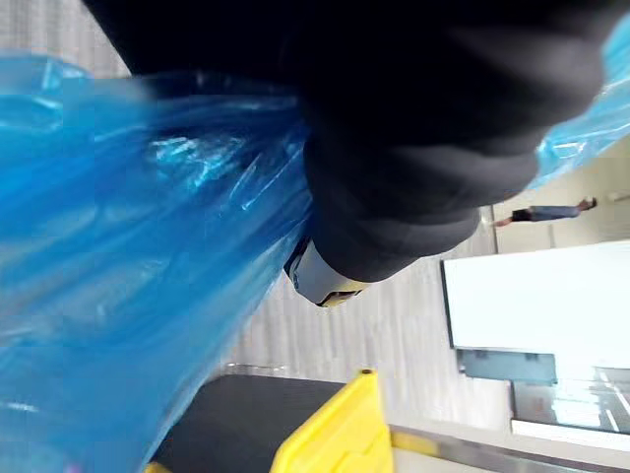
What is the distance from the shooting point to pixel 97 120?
0.104m

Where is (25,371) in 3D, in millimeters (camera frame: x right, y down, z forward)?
(-118, 49, 117)

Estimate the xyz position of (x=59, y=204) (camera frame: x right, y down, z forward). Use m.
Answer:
(-0.094, -0.015, 0.107)

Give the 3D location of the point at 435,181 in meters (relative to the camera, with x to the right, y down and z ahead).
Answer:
(0.025, -0.014, 0.066)

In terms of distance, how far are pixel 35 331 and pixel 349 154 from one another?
135 millimetres

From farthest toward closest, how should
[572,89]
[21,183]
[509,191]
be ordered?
1. [21,183]
2. [509,191]
3. [572,89]

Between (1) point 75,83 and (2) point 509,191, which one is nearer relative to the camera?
(2) point 509,191

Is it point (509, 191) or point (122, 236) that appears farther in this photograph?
point (122, 236)

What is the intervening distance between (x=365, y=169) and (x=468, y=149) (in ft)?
0.071

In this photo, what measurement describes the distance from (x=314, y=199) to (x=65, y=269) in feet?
0.319

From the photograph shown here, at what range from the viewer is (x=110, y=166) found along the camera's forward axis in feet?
0.354

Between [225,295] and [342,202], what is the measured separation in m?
0.068

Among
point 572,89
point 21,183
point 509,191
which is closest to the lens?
point 572,89

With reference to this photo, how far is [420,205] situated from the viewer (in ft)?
0.238

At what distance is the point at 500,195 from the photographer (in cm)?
7.2

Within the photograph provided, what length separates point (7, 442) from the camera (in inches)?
4.73

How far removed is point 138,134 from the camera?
0.345 feet

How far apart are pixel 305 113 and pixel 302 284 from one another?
0.073m

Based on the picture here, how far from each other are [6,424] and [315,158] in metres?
0.163

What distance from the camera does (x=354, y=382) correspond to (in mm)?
627

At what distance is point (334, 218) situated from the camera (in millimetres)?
87

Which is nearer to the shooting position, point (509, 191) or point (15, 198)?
point (509, 191)

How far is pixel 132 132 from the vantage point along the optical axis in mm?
105
